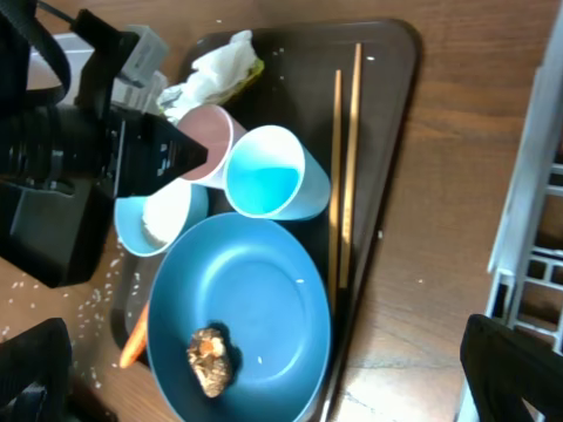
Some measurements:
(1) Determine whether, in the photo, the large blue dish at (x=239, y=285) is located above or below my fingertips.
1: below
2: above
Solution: 2: above
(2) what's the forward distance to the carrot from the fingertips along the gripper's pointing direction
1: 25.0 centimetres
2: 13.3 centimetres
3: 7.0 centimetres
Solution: 1: 25.0 centimetres
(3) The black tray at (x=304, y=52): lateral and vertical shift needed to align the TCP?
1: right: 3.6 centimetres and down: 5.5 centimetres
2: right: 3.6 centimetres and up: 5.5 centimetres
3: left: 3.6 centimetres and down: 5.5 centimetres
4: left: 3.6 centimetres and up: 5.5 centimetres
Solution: 2: right: 3.6 centimetres and up: 5.5 centimetres
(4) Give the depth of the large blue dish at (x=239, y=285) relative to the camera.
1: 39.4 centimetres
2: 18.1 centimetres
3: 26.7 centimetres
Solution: 1: 39.4 centimetres
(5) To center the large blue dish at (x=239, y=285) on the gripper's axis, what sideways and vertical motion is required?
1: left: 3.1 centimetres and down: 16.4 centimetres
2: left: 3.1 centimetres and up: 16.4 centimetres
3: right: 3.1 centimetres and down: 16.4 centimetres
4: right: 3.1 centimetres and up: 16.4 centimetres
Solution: 1: left: 3.1 centimetres and down: 16.4 centimetres
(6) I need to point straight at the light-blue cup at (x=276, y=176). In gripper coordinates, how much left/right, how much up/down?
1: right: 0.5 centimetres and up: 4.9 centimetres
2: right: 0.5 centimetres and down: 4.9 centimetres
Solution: 2: right: 0.5 centimetres and down: 4.9 centimetres
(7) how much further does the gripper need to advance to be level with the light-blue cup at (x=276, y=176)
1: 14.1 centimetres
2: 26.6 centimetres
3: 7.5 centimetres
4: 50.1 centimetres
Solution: 2: 26.6 centimetres
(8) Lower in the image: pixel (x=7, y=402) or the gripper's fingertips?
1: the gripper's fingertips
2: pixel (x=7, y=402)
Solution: 2: pixel (x=7, y=402)
